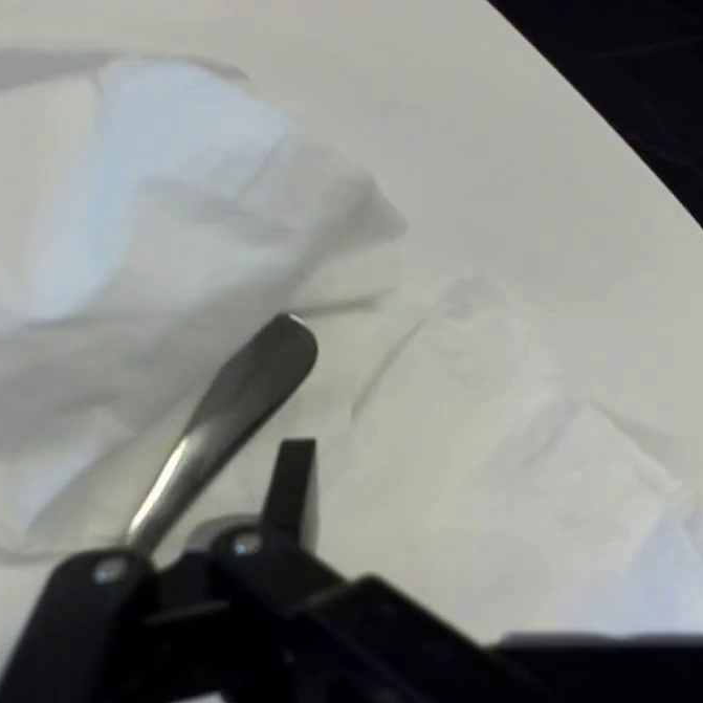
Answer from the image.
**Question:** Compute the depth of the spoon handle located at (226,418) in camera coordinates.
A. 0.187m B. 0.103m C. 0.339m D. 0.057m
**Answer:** A.

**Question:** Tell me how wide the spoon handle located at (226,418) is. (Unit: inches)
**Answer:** 0.6in

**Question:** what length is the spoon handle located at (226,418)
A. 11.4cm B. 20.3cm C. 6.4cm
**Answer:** C.

